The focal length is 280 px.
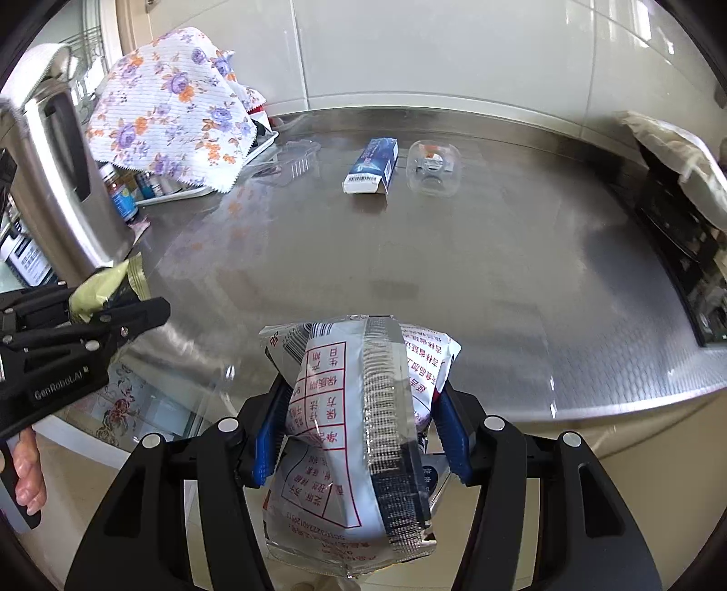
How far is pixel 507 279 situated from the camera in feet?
0.706

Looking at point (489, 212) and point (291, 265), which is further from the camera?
point (489, 212)

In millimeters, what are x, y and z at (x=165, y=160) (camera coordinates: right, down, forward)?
(-318, -224, 327)

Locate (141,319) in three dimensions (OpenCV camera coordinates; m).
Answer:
(-0.117, 0.010, 0.113)

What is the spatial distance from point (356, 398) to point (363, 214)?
0.804 feet

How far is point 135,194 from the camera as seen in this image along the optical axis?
37.8 cm

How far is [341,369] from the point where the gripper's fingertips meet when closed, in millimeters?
52

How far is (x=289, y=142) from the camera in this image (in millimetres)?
487

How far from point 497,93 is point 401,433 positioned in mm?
581

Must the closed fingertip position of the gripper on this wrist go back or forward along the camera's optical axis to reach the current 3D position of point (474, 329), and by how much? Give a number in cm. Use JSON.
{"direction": "forward", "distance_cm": 5.9}

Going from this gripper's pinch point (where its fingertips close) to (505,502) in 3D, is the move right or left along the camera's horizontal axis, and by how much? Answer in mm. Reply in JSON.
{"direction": "right", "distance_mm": 30}

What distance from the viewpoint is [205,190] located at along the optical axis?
353 mm

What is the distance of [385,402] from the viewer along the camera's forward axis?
0.070 metres

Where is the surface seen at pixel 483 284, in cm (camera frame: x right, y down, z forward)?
(9.9, -1.3, 21.4)

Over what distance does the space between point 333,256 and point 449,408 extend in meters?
0.188

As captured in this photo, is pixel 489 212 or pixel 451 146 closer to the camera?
pixel 489 212

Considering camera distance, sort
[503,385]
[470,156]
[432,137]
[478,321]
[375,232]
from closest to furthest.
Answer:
1. [503,385]
2. [478,321]
3. [375,232]
4. [470,156]
5. [432,137]

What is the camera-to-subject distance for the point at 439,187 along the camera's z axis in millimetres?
316

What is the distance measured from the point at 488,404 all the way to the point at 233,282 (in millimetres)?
229

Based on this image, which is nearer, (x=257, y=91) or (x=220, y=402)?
(x=220, y=402)

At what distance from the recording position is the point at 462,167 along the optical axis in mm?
354

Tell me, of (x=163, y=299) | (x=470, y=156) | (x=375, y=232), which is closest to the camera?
(x=163, y=299)

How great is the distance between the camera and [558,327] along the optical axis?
0.180m

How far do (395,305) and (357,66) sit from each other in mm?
485

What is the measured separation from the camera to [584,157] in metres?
0.402

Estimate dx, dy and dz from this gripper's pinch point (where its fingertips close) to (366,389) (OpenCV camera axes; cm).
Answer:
(0.0, -1.2, -5.6)

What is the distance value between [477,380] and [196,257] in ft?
0.974
